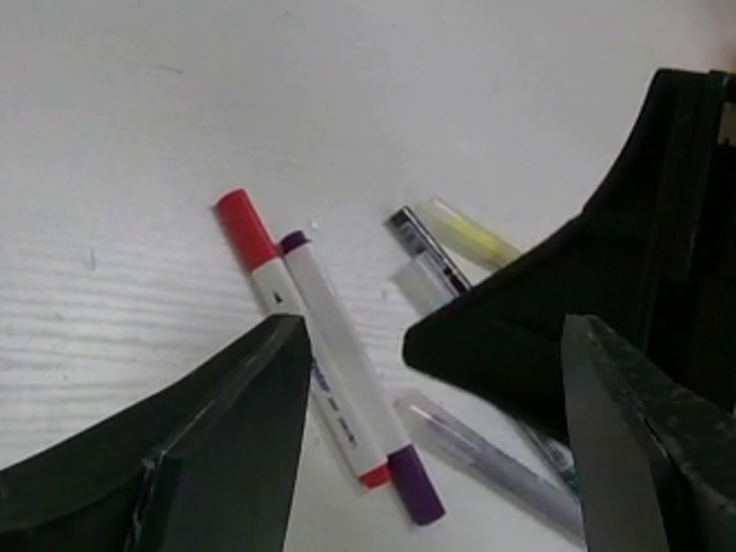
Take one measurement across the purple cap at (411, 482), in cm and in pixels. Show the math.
Actual span: about 2.9 cm
Opposite edges: (397, 451), (430, 521)
Span in the image = sqrt((430 - 397)^2 + (521 - 451)^2) = 77 px
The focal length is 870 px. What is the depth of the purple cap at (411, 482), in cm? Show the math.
Distance = focal length * actual span / span in the image = 870 * 2.9 / 77 = 32.8 cm
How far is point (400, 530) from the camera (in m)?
0.32
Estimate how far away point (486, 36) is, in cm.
46.3
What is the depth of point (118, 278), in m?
0.29
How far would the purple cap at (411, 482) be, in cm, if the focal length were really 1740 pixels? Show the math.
Distance = focal length * actual span / span in the image = 1740 * 2.9 / 77 = 65.5 cm
